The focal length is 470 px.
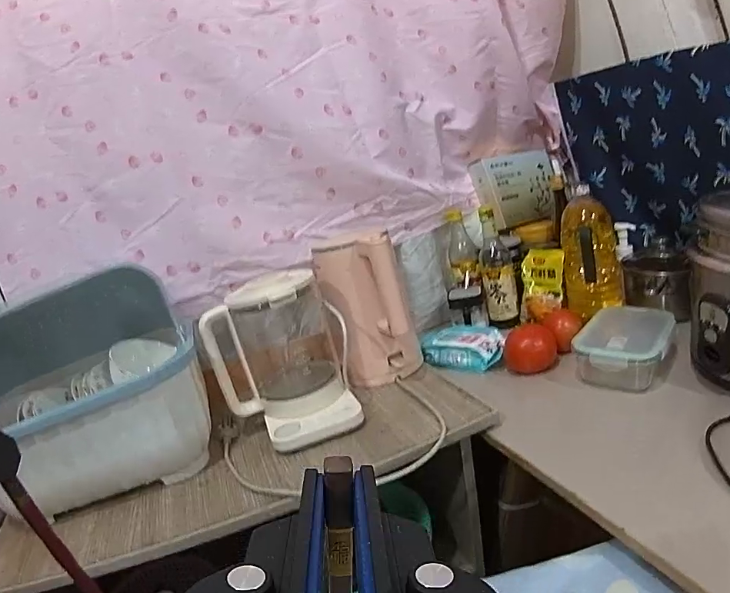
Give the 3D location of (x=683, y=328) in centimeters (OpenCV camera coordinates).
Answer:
(60.0, 3.7, 75.4)

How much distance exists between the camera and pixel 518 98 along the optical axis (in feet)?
3.290

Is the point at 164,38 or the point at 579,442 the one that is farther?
the point at 164,38

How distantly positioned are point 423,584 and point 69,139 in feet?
2.878

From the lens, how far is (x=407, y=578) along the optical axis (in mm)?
72

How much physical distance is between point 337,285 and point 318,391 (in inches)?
6.47

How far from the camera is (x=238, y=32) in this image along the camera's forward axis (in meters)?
0.771

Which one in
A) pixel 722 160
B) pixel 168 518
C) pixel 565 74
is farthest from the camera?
pixel 565 74

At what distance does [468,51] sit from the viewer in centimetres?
92.9

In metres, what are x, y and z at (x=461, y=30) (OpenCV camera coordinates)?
(0.212, -0.583, 0.907)

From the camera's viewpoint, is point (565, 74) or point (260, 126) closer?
point (260, 126)

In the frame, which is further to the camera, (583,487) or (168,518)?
(168,518)

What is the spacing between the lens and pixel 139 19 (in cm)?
69.0

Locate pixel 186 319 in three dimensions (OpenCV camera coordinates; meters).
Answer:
(-0.319, 0.036, 0.815)

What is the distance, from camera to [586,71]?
101.7 cm

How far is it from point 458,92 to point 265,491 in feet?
2.869

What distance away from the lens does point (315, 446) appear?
0.632m

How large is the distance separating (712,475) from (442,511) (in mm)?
508

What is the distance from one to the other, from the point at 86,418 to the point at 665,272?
3.163ft

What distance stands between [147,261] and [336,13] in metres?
0.612

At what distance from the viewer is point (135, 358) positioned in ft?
2.250

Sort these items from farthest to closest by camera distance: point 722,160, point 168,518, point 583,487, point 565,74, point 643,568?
point 565,74
point 722,160
point 168,518
point 583,487
point 643,568

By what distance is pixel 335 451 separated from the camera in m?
0.614
